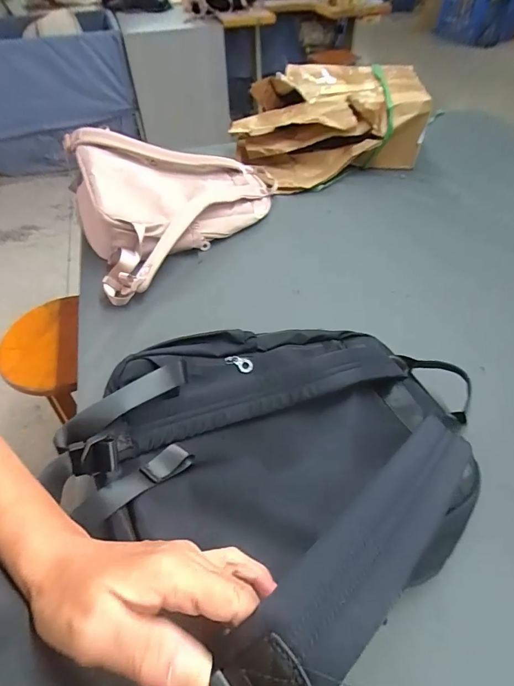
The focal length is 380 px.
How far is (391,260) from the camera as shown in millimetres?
758

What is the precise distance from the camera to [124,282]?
629 millimetres

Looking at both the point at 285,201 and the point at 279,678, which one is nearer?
the point at 279,678

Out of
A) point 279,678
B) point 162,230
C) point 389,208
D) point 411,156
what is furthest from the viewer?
point 411,156

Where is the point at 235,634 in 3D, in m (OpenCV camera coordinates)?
(-0.010, 0.133, 0.174)

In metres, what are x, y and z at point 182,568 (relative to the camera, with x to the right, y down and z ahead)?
(-0.035, 0.106, 0.178)

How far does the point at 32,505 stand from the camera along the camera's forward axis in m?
0.23

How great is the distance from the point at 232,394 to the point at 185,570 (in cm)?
24.9

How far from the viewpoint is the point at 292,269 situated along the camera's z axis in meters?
0.77

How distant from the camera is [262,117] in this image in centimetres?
90.2

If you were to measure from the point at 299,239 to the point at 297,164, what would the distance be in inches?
10.57

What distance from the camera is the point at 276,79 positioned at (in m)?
0.84

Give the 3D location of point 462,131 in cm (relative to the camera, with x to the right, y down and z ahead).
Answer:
(46.7, -48.0, 86.4)

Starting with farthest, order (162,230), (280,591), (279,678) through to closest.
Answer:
(162,230) > (280,591) > (279,678)

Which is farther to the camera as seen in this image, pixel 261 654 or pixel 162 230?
pixel 162 230

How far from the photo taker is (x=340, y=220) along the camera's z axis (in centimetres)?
78.2

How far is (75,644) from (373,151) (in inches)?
37.66

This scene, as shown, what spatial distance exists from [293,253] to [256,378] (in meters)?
0.42

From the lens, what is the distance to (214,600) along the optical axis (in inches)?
6.89

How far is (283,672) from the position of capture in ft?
0.53

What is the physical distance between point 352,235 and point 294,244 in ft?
0.40

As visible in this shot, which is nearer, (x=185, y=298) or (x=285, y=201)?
(x=185, y=298)

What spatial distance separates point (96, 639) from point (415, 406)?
15.23 inches
